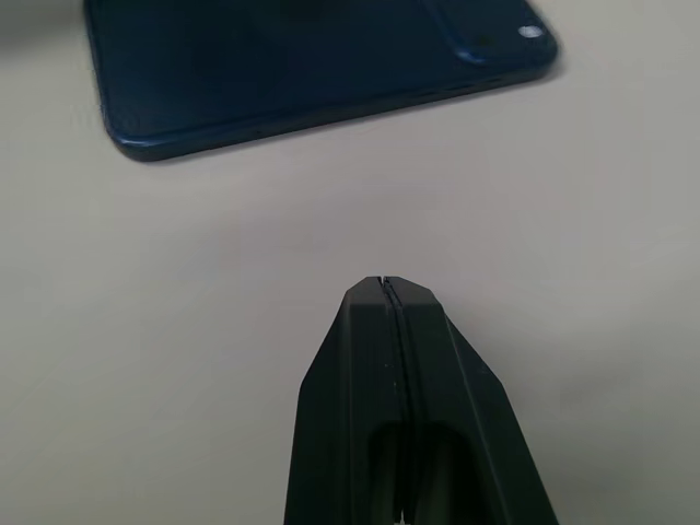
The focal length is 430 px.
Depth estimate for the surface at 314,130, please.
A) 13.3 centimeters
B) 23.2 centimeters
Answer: A) 13.3 centimeters
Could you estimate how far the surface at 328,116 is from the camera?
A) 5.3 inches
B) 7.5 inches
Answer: A) 5.3 inches
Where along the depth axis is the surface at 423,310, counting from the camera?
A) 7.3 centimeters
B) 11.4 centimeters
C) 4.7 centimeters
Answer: A) 7.3 centimeters
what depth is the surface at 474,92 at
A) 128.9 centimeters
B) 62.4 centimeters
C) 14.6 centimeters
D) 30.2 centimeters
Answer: C) 14.6 centimeters
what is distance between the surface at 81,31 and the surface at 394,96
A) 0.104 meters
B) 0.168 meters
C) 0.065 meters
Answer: A) 0.104 meters
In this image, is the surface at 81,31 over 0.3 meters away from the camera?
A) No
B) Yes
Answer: A) No
